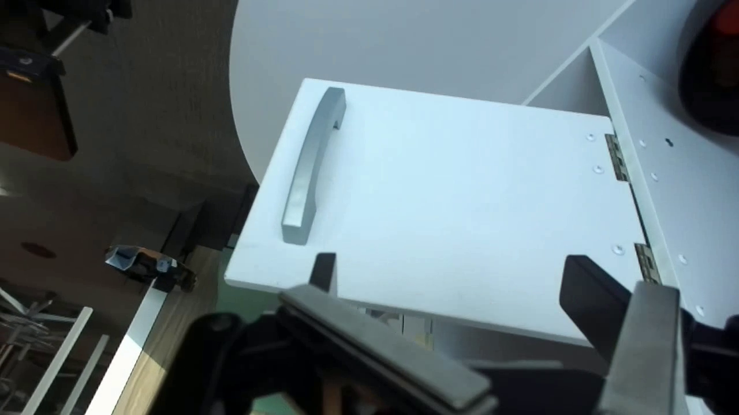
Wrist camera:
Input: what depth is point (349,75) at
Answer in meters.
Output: 0.54
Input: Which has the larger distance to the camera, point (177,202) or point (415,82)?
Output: point (177,202)
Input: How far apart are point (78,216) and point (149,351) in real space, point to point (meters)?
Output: 1.01
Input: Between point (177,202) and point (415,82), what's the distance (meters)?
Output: 2.08
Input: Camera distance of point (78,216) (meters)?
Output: 2.58
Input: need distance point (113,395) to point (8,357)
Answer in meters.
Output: 3.36
